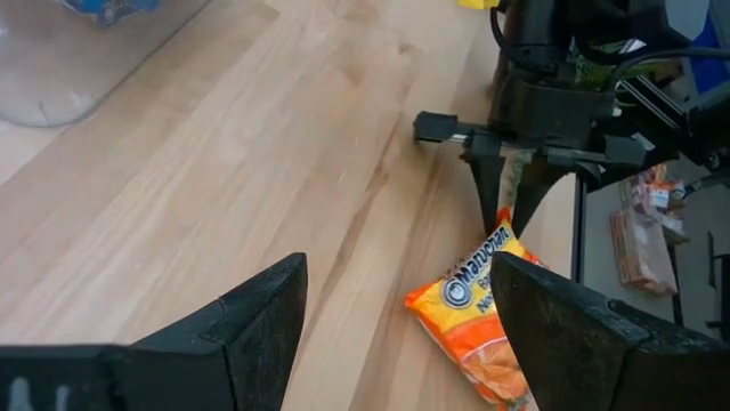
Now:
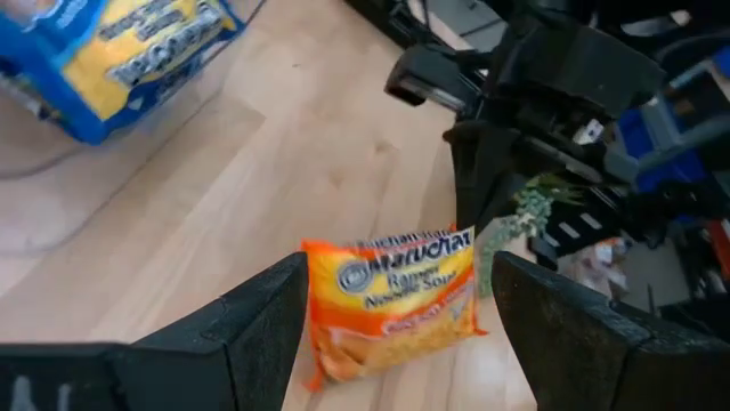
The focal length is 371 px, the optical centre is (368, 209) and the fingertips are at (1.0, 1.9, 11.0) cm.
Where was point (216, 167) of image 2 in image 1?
[229, 57]
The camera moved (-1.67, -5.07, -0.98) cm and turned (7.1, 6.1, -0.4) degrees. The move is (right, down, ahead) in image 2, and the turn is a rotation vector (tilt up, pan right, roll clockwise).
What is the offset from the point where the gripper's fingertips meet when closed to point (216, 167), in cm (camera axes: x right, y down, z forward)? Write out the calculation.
Match in image 1: (229, 57)
Lens distortion: small
Corrected for the turn = (229, 57) rotated by (-7.1, -6.1, 0.4) degrees = (190, 102)
Parallax in y = 102 - 167 = -65 px
Pixels from centre = 102 - 209 = -107 px
Depth = (focal length * move down - pixels from centre * move ahead) / parallax = (371 * (-5.07) - (-107) * (-0.98)) / (-65) = (-1880.97 - 104.86) / (-65) = -1985.83 / (-65) = 30.6 cm
Right of the camera = (x - centre x) * depth / focal length = (216 - 368) * 30.6 / 371 = -12.5 cm
Down from the camera = (y - centre y) * depth / focal length = (167 - 209) * 30.6 / 371 = -3.5 cm
Offset = (right, down, depth) - fingertips = (-12.5, -3.5, 30.6) - (1.0, 1.9, 11.0) = (-13.5, -5.4, 19.6) cm
Between the fingers? no
